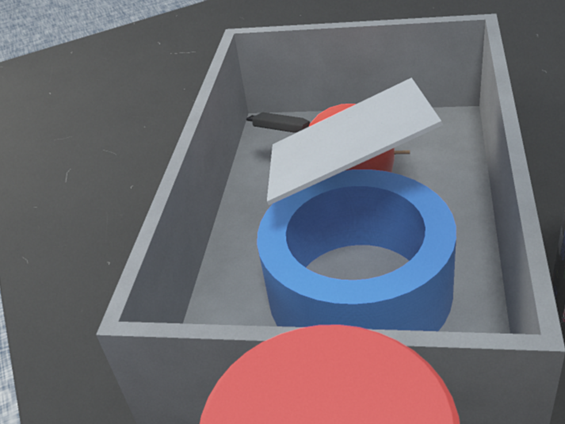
Operator: How far does the camera sit from the plug located at (279, 122)? Reply in plain English.
Robot: Somewhere near 46.7 centimetres.
Operator: How long would a straight line from the plug located at (279, 122) to the point at (372, 86) be? Reply in plain English.
Robot: About 11.3 centimetres apart.
Operator: How much distance separates the camera from the point at (498, 217)? Reply in plain English.
Robot: Approximately 42.8 centimetres.
